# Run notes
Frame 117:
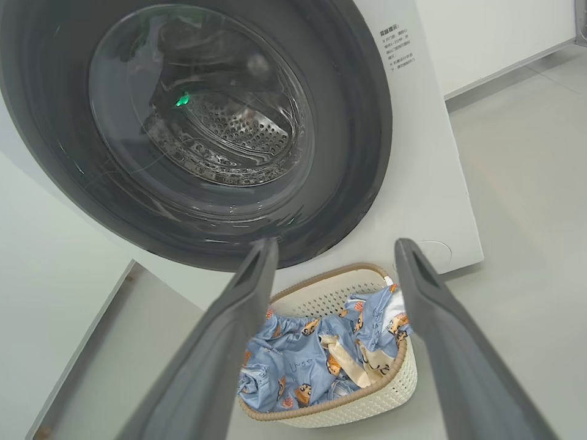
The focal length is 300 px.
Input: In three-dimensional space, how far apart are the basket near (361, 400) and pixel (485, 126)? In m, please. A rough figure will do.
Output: 0.87m
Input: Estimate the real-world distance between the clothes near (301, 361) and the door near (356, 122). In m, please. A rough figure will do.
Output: 0.44m
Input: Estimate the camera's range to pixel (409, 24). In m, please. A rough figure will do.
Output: 0.32m
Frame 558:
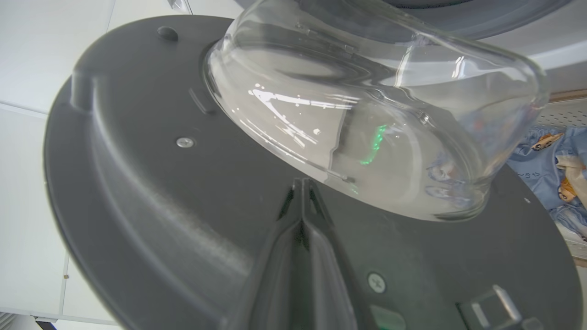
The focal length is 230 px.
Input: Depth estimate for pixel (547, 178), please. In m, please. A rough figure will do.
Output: 0.35m
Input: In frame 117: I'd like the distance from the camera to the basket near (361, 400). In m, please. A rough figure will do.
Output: 0.40m
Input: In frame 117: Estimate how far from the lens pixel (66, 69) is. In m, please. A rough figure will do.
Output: 0.37m
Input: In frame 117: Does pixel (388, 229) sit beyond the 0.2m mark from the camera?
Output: yep
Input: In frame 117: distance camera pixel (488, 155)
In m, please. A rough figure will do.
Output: 0.78m
